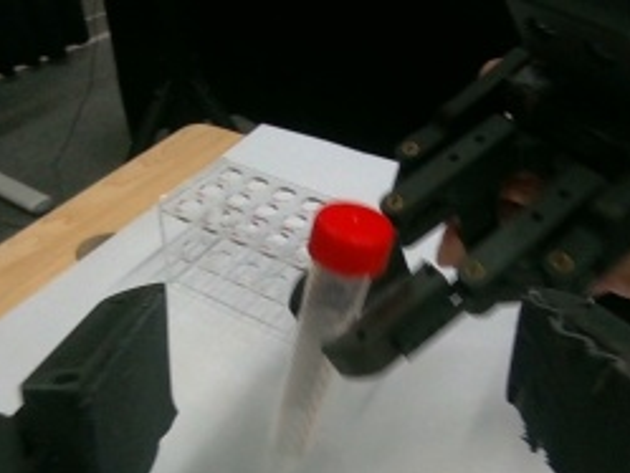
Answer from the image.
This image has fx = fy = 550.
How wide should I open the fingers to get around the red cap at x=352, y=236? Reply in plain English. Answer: To fit around the red cap at x=352, y=236, the fingers should spread 0.020 metres.
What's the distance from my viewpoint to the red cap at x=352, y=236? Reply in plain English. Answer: In camera coordinates, the red cap at x=352, y=236 has a depth of 0.138 metres.
